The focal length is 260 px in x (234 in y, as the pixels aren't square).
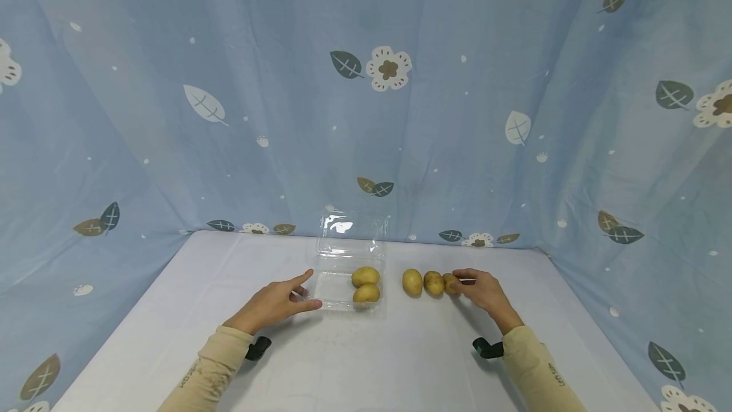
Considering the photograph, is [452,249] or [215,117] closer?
[215,117]

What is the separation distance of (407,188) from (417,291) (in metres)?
0.27

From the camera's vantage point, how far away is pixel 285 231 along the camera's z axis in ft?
2.38

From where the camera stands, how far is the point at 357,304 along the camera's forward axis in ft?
1.81

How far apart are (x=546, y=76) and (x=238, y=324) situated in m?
0.72

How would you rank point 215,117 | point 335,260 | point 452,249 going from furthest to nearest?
point 452,249
point 335,260
point 215,117

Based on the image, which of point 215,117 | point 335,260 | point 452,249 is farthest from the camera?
point 452,249

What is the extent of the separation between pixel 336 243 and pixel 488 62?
1.848ft

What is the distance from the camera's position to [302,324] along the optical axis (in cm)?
53.6

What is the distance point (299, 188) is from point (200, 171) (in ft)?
0.71

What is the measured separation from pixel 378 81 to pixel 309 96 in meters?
0.13

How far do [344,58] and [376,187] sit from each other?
0.30m

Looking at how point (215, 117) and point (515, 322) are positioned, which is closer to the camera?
point (515, 322)

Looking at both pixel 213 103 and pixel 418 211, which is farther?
pixel 418 211

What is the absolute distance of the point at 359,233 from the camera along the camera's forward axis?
0.72m

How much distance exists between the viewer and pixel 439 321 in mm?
574

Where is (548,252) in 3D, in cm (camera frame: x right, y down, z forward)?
(51.9, 15.1, 76.5)

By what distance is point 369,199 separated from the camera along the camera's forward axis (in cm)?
65.9

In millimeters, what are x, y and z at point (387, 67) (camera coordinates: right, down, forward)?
(34, -275, 473)

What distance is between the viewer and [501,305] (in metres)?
0.50

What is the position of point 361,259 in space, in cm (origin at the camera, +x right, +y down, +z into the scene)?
(-1.9, 15.3, 68.4)

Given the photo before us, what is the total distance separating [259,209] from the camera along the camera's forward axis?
67.0cm

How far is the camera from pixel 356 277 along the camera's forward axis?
0.61 meters
